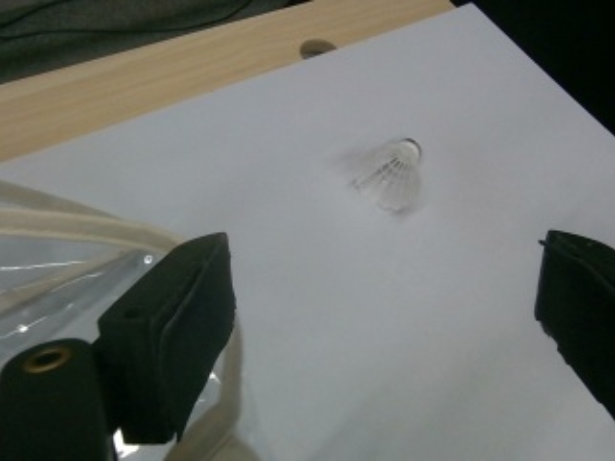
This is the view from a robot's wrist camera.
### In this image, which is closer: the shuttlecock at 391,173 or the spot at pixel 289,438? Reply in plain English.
The spot at pixel 289,438 sits closer.

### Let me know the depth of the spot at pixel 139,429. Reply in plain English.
Estimated at 2.6in.

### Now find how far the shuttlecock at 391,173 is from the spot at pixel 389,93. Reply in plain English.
Roughly 4.3in in a straight line.

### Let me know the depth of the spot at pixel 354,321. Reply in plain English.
Somewhere near 13.2in.

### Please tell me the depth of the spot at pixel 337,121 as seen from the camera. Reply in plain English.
Depth: 16.8in.

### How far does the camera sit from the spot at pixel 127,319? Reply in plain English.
Approximately 2.6in.

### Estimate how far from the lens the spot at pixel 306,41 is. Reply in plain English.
Looks like 19.8in.

